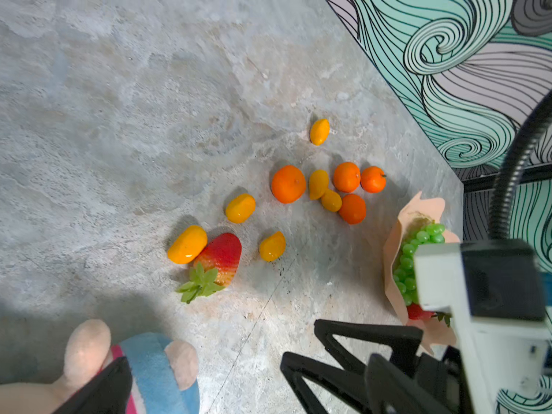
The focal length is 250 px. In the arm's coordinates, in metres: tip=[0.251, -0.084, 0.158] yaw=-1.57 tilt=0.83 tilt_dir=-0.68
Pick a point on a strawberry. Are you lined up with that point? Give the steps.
Strawberry: pixel (212, 273)
Where the gripper would land if lowered straight down: (152, 305)
Error right in the picture ≈ 0.042 m
Error up in the picture ≈ 0.027 m
Picture right, in the arm's axes = (cos(yaw), sin(yaw)) = (cos(-1.57), sin(-1.57)) = (0.001, -1.000)
Picture up, in the arm's axes = (-sin(yaw), cos(yaw)) = (1.000, 0.001)
Move = error right × picture right + error up × picture up = 0.042 × (0.001, -1.000) + 0.027 × (1.000, 0.001) = (0.027, -0.042) m
Goal = tip + move = (0.251, -0.084) + (0.027, -0.042) = (0.278, -0.126) m
Length of the move = √(0.027² + (-0.042)²) = 0.050 m
Lined up (within 0.02 m)? 0.050 ≥ 0.02, so no
